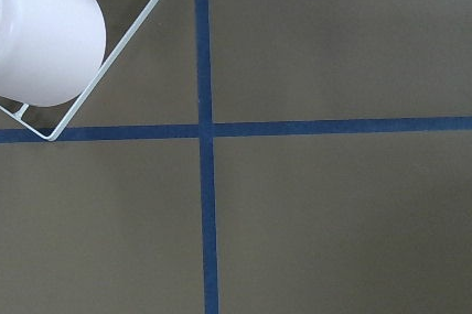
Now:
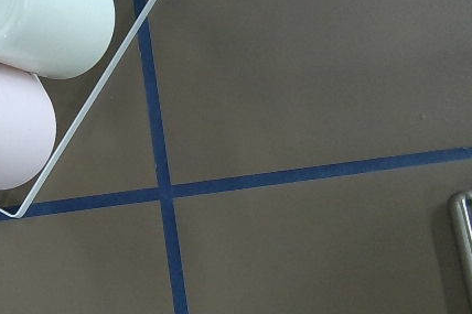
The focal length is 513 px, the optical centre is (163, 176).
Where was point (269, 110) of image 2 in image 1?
[325, 54]
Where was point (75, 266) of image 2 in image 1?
[105, 196]
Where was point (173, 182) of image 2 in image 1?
[215, 120]
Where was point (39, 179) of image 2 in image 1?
[76, 102]
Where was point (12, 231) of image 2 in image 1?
[44, 154]
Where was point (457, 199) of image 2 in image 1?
out of view
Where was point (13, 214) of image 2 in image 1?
[47, 136]
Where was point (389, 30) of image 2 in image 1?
out of view
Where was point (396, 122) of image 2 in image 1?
[459, 81]
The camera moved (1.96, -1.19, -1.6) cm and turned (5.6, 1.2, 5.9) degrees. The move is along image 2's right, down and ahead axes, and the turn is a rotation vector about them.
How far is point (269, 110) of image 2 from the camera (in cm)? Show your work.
Match in image 1: (325, 54)
Lens distortion: small
Without the rotation = (325, 54) rotated by (-5.6, -1.2, -5.9) degrees = (300, 91)
Shift in x = 300 - 269 = 31 px
Pixels from centre = 300 - 163 = 137 px
Depth = (focal length * move right - pixels from centre * move ahead) / shift = (513 * 1.96 - 137 * (-1.6)) / 31 = (1005.48 - (-219.2)) / 31 = 1224.68 / 31 = 39.5 cm
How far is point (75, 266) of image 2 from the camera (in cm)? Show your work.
Match in image 1: (105, 196)
Lens distortion: small
Without the rotation = (105, 196) rotated by (-5.6, -1.2, -5.9) degrees = (99, 253)
Shift in x = 99 - 75 = 24 px
Pixels from centre = 99 - 163 = -64 px
Depth = (focal length * move right - pixels from centre * move ahead) / shift = (513 * 1.96 - (-64) * (-1.6)) / 24 = (1005.48 - 102.4) / 24 = 903.08 / 24 = 37.6 cm
